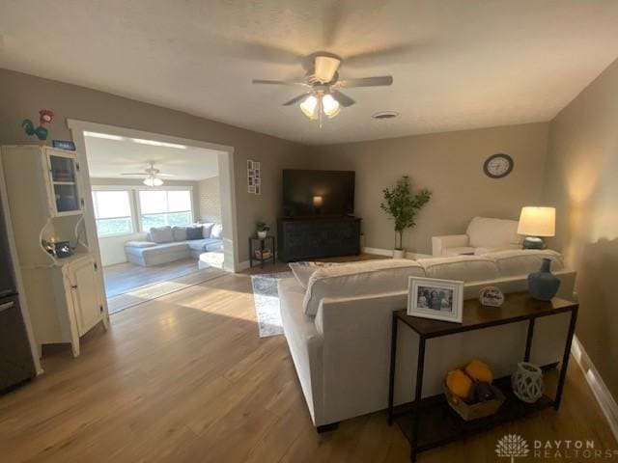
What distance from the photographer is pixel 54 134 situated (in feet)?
7.86

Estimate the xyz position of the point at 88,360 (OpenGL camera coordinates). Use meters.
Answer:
(-1.82, -1.06, -2.20)

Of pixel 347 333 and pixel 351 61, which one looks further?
pixel 351 61

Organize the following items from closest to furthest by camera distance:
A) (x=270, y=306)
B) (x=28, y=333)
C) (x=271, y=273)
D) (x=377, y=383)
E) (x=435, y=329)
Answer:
(x=435, y=329)
(x=377, y=383)
(x=28, y=333)
(x=270, y=306)
(x=271, y=273)

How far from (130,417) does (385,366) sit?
1.60 metres

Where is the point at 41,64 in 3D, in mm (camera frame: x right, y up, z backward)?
(-2106, 1317, -2090)

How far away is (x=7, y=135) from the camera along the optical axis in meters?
2.15

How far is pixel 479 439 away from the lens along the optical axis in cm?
146

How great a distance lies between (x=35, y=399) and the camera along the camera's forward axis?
1788 mm

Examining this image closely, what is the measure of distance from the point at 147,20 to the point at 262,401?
247 centimetres

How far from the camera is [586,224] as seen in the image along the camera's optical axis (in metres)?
2.35

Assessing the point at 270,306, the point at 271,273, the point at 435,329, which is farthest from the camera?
the point at 271,273

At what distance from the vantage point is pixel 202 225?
23.4 feet

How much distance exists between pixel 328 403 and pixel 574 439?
1360 millimetres

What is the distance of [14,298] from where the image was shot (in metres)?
1.85

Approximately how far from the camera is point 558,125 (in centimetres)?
349

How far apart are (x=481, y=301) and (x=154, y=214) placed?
7622 millimetres

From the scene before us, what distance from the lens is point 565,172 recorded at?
3.07 meters

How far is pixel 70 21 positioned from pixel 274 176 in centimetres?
369

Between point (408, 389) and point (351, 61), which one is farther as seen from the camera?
point (351, 61)

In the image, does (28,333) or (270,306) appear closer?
(28,333)

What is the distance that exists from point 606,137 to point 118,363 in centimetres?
428

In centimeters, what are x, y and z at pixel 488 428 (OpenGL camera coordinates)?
(101, -112, -150)
